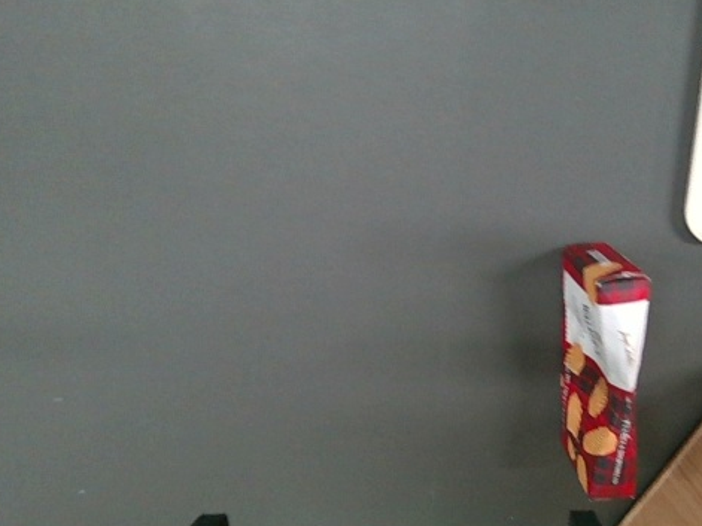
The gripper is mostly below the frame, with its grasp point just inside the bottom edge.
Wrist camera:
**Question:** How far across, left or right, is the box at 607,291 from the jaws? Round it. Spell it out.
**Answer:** Fourteen centimetres to the right.

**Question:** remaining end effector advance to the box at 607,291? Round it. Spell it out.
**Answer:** Twenty-eight centimetres.

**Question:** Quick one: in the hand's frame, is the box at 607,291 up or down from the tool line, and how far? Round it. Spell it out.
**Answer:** Four centimetres up.

